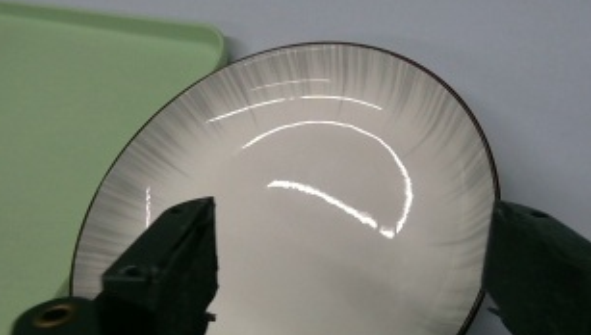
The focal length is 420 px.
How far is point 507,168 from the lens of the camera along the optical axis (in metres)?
0.18

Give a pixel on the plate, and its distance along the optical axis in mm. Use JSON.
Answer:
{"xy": [307, 214], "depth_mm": 192}

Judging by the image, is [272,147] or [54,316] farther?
[272,147]

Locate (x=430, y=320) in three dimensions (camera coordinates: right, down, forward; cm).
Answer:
(4.8, 5.5, 14.5)

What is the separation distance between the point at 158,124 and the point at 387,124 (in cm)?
11.7

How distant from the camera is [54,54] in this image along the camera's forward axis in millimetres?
355

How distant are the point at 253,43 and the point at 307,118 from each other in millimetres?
86

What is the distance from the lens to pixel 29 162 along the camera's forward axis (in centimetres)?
29.1

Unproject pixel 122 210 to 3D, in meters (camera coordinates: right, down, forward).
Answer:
(-0.085, 0.022, 0.208)

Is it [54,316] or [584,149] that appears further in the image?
[584,149]

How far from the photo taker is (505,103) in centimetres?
19.2

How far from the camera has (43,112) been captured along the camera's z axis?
1.039ft

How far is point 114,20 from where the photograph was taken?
335 millimetres

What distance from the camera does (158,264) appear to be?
2.78 inches

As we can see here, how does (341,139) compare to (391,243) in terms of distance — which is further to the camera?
(341,139)

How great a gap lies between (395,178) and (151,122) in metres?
0.13

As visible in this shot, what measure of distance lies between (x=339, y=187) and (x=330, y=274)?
4.1 centimetres

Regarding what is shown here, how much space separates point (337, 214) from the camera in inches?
7.32
